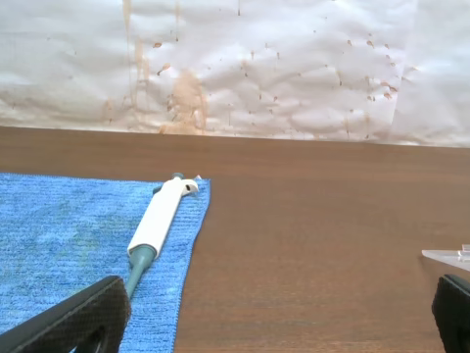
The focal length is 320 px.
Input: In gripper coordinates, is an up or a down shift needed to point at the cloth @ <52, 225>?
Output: down
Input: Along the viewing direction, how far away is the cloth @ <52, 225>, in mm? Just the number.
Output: 361
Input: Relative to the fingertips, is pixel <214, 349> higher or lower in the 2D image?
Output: lower
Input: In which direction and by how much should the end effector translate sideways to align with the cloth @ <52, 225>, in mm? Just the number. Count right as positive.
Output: -267
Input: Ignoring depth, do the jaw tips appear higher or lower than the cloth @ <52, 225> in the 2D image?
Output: lower
